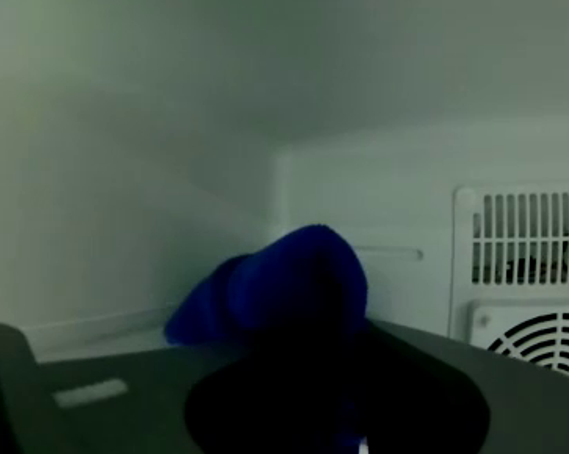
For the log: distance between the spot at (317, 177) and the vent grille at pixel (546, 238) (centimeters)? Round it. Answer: I'd say 13 cm.
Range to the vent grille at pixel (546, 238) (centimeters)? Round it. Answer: 7 cm or so.
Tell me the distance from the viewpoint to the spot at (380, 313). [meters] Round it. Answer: Close to 0.12 m.
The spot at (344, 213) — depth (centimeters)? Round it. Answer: Depth: 14 cm.
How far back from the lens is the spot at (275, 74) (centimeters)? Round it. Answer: 8 cm or so.
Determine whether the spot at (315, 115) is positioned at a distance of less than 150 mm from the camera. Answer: yes
